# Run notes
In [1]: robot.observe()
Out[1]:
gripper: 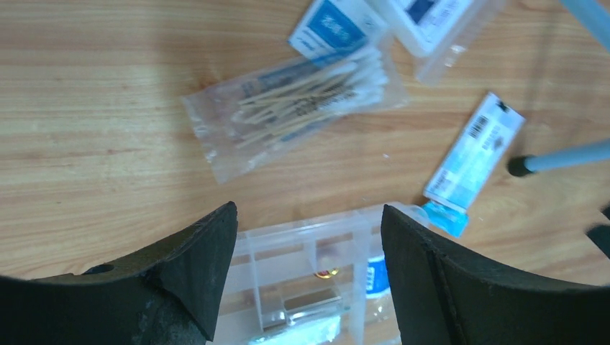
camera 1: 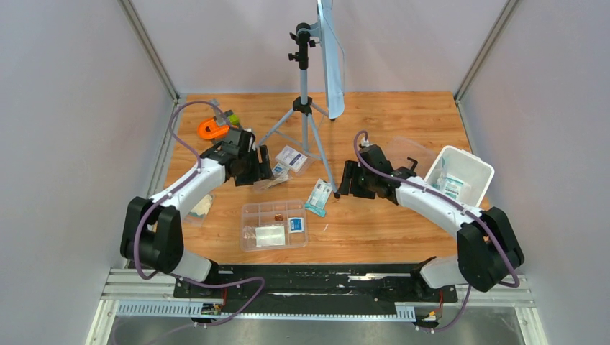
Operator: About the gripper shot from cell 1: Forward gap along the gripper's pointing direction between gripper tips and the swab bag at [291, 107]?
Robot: Approximately 7.7 centimeters.
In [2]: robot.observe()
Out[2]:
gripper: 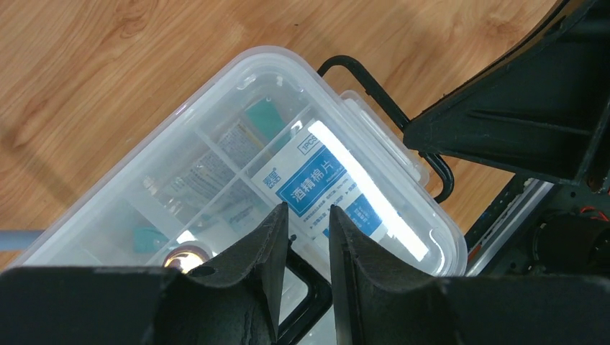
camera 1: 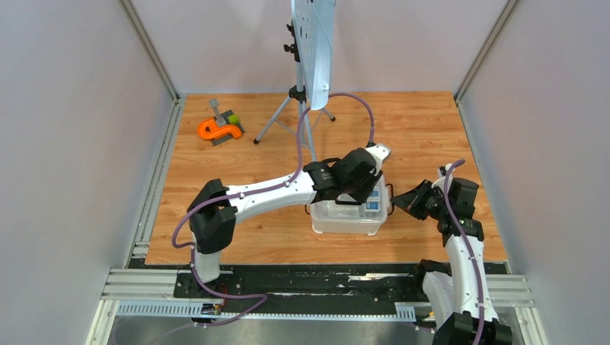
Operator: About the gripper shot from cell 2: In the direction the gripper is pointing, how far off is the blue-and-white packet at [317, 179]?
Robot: About 2.5 centimeters along the axis.
